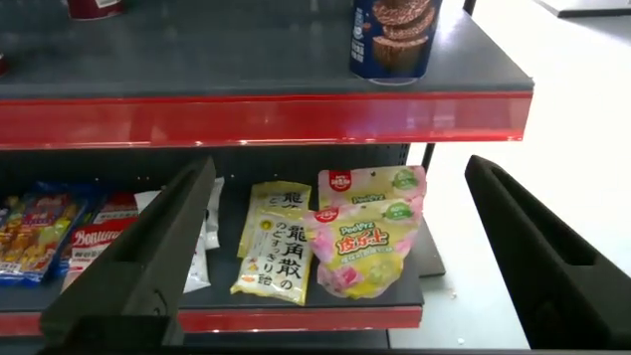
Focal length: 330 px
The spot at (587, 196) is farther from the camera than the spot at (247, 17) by 1.077 m.
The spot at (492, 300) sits 1.157 m from the camera.
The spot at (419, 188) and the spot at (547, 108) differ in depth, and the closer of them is the spot at (419, 188).
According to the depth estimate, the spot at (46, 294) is 0.579 m from the camera.
